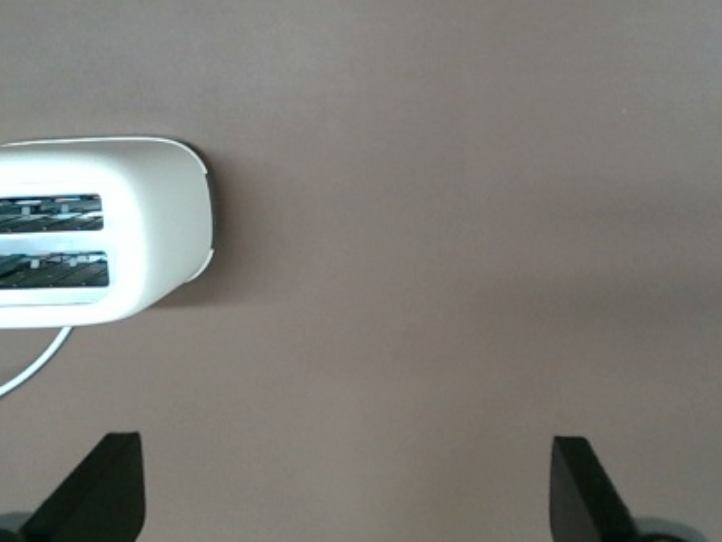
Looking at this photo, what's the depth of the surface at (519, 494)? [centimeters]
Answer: 68.9 cm
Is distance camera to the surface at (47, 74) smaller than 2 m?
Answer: yes
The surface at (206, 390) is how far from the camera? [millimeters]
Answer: 694 mm
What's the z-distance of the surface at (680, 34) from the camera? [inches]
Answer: 22.8 in
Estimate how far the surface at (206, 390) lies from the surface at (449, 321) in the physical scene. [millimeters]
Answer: 247 mm
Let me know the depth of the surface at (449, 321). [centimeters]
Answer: 65.6 cm
